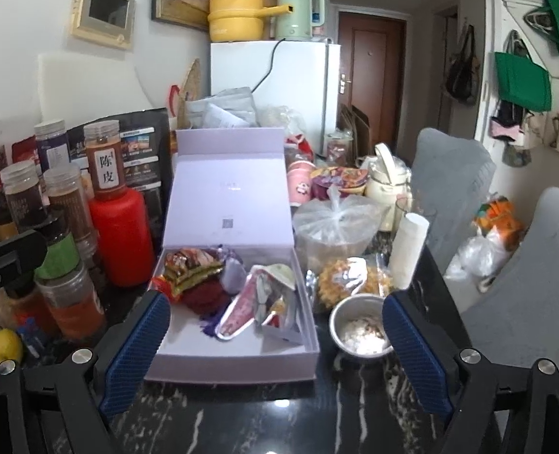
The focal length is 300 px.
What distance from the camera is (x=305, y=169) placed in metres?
0.727

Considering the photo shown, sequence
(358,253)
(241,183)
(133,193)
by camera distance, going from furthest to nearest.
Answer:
(241,183), (358,253), (133,193)

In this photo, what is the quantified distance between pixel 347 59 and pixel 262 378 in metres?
3.959

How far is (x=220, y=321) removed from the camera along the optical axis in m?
0.403

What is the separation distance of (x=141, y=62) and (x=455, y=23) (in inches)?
117.85

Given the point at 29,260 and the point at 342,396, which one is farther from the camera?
the point at 342,396

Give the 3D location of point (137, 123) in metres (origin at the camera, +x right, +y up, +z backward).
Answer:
(-0.257, 0.184, -0.476)

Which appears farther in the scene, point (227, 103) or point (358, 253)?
point (227, 103)

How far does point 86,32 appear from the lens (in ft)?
1.427

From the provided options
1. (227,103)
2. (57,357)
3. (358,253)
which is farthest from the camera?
(227,103)

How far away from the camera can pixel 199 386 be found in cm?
32.1

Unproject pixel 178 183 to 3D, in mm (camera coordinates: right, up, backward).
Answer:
(-194, 84, -552)

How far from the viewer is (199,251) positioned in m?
0.422

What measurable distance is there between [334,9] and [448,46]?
157.8cm

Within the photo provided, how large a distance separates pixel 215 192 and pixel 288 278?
21.4cm

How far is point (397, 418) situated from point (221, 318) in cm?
27.1

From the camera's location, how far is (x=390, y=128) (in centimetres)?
373.7

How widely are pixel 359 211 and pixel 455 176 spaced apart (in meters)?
0.422

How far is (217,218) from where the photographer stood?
0.515 meters

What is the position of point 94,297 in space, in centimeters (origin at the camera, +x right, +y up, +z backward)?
(-25.8, -10.2, -35.5)

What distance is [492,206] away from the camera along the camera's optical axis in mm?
1701

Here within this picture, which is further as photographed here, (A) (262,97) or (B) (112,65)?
(A) (262,97)

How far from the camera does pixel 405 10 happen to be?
8.945 feet
